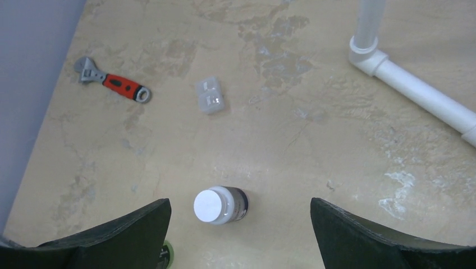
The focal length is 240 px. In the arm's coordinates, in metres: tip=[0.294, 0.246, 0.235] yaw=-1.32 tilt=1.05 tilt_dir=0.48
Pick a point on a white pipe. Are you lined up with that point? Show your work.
White pipe: pixel (404, 84)
Going straight down, the gripper lands at: (297, 201)
Error right in the image: about 0.150 m
Error up in the image: about 0.142 m
Image right, in the arm's axes = (cos(yaw), sin(yaw)) = (cos(-1.32), sin(-1.32)) = (0.248, -0.969)
Image up, in the arm's axes = (-sin(yaw), cos(yaw)) = (0.969, 0.248)
Move = error right * image right + error up * image up = 0.150 * (0.248, -0.969) + 0.142 * (0.969, 0.248) = (0.175, -0.110) m
Goal = tip + move = (0.294, 0.246) + (0.175, -0.110) = (0.469, 0.136) m
Distance to move = sqrt(0.175^2 + (-0.110)^2) = 0.207 m
Lined up (within 0.02 m)? 0.207 >= 0.02, so no
